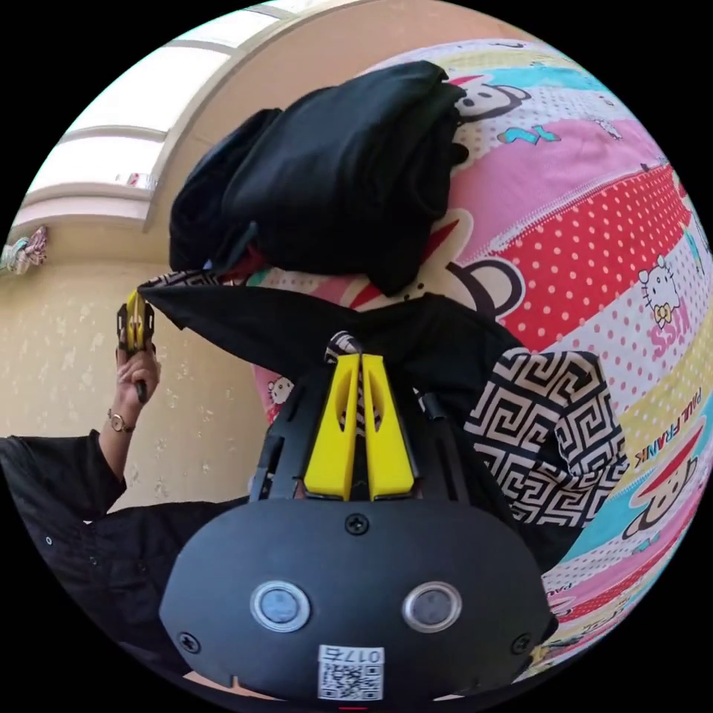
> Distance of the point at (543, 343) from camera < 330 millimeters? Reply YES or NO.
YES
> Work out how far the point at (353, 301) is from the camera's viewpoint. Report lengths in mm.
281 millimeters
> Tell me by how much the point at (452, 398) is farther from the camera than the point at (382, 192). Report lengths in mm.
48 millimeters
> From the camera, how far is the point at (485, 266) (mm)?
186 millimeters
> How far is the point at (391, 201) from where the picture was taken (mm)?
160 millimeters
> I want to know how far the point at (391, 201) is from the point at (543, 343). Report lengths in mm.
198 millimeters
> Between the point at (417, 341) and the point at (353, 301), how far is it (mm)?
115 millimeters
